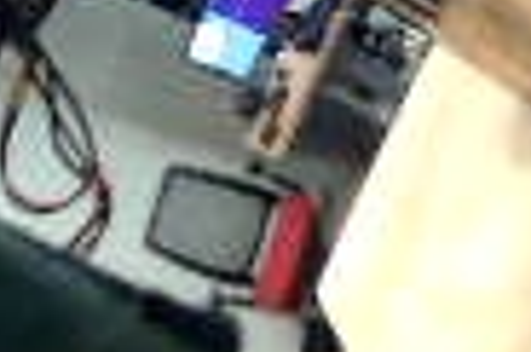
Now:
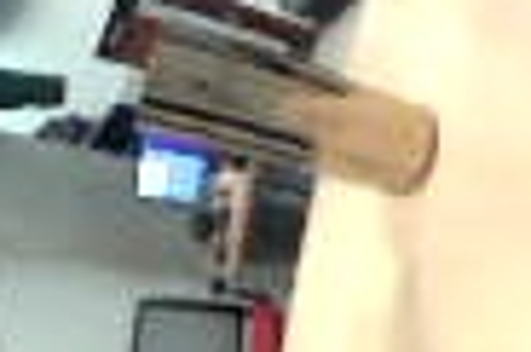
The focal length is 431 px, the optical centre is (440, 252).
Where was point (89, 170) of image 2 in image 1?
[142, 24]
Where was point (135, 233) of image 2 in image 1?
[178, 96]
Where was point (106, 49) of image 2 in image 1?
out of view
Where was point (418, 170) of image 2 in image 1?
out of view
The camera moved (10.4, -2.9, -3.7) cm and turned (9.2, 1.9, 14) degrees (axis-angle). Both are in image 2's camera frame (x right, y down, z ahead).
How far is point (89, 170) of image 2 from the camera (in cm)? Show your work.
Match in image 1: (142, 24)
Lens distortion: too large to triangulate
Estimated depth ≈ 196.3 cm
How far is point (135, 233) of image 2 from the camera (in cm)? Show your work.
Match in image 1: (178, 96)
Lens distortion: too large to triangulate
Estimated depth ≈ 209.8 cm
